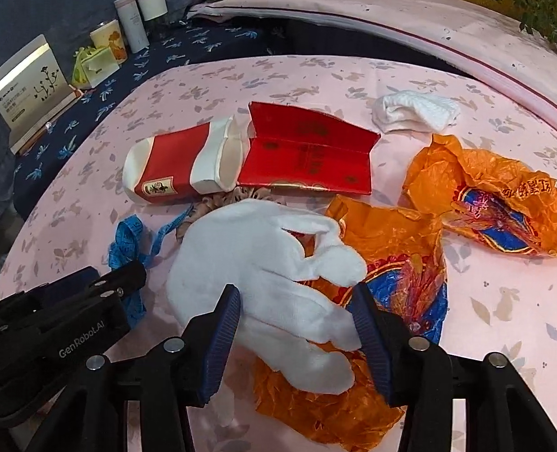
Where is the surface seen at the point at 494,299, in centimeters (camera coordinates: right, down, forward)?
(13.1, 4.6, 12.7)

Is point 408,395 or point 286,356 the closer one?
point 408,395

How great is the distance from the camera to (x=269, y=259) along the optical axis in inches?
5.09

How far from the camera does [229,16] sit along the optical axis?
56.8cm

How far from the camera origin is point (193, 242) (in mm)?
144

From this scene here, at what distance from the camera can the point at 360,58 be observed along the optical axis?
309 millimetres

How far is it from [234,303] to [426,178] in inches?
5.47

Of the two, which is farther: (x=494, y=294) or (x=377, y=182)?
(x=377, y=182)

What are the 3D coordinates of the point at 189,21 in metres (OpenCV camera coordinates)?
(-0.289, -0.634, 0.664)

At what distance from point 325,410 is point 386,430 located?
3.1 cm

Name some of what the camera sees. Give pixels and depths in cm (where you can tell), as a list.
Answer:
- yellow cup (108, 38): 50.5 cm
- pink speckled cover (407, 15): 31.1 cm
- navy floral cloth (187, 42): 56.7 cm
- green tissue pack (90, 66): 47.0 cm
- white printed card box (27, 79)

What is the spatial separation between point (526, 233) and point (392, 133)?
14.1 centimetres

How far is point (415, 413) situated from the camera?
48 mm

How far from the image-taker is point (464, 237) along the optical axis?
5.64 inches

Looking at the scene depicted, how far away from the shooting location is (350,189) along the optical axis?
0.577ft

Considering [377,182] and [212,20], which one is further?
[212,20]

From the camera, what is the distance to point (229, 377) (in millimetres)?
134

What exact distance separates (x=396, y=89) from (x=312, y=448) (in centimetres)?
32.2
